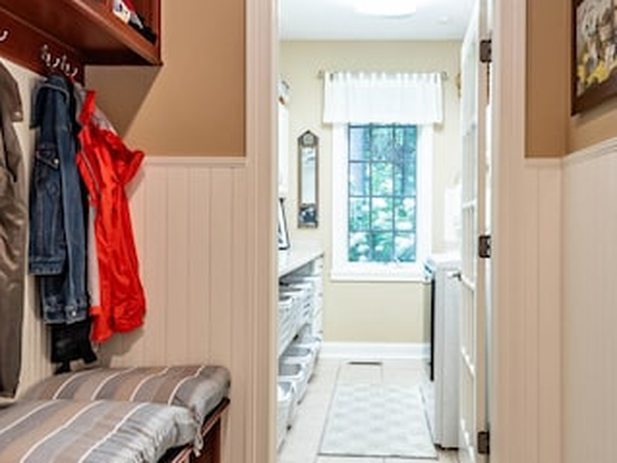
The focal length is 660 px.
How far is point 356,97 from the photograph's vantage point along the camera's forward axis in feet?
17.5

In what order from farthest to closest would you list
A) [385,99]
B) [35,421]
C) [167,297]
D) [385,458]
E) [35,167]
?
[385,99] → [385,458] → [167,297] → [35,167] → [35,421]

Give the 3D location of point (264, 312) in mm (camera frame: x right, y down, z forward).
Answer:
(-152, 288, 2351)

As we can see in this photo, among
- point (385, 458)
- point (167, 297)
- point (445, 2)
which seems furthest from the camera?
point (445, 2)

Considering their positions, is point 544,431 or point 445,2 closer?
point 544,431

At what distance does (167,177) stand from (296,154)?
10.4ft

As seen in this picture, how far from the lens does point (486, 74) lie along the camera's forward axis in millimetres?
2462

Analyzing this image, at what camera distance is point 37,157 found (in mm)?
2009

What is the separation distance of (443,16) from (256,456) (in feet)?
11.3

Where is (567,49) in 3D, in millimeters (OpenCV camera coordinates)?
(891, -624, 2183)

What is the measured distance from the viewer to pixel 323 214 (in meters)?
5.51

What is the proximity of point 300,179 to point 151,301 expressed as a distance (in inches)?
128

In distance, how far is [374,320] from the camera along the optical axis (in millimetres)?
5444

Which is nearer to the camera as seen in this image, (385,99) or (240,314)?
(240,314)

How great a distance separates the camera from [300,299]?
159 inches

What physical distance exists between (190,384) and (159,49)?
1.17 m

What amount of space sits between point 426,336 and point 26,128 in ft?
12.1

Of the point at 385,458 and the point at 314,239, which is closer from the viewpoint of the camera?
the point at 385,458

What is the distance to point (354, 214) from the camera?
5.57 m

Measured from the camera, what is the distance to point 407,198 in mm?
5529

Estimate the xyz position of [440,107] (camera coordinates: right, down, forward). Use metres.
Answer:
(1.08, -1.01, 5.28)

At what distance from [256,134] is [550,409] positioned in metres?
1.41

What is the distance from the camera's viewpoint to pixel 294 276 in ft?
14.4
